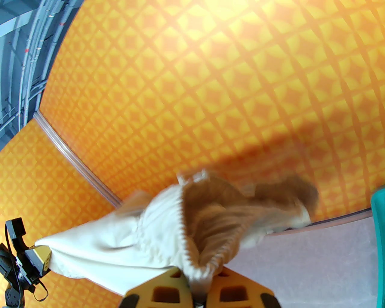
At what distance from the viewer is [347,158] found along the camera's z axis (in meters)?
0.36

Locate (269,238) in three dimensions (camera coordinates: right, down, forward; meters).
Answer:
(0.246, 0.242, 0.604)

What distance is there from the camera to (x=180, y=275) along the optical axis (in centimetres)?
7.4

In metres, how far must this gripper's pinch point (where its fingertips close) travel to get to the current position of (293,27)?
0.37

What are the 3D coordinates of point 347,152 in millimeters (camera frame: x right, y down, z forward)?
(345, -27, 351)

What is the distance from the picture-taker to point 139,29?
13.82 inches

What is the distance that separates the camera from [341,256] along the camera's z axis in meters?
0.37

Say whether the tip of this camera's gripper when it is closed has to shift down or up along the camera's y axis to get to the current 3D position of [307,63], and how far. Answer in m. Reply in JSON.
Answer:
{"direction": "up", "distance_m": 0.231}

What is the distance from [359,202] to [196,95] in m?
0.52

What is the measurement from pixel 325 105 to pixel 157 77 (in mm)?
364

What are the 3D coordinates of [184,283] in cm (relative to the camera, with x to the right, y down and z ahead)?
(-0.4, 4.6, 6.9)

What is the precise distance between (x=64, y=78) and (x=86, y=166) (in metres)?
0.43

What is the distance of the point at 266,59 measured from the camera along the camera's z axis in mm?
310

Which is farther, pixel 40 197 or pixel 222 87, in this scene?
pixel 40 197

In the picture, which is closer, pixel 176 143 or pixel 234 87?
pixel 234 87

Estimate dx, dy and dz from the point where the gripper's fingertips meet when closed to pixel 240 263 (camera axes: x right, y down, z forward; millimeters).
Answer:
(150, 277, 512)

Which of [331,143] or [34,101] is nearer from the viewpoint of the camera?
[331,143]

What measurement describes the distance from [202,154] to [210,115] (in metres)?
0.12

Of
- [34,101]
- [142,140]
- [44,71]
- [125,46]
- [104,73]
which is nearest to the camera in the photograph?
[125,46]

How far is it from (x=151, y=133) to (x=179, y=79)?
19.2 centimetres

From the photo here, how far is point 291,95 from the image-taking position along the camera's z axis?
336mm

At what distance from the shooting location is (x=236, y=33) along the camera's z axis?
0.976 ft

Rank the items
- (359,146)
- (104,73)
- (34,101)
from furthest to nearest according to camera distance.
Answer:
(34,101) > (104,73) > (359,146)

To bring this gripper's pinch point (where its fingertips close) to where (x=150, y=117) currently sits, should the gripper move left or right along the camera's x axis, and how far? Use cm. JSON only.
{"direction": "left", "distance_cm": 11.6}

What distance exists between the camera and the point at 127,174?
2.375ft

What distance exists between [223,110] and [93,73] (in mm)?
384

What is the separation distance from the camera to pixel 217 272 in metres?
0.07
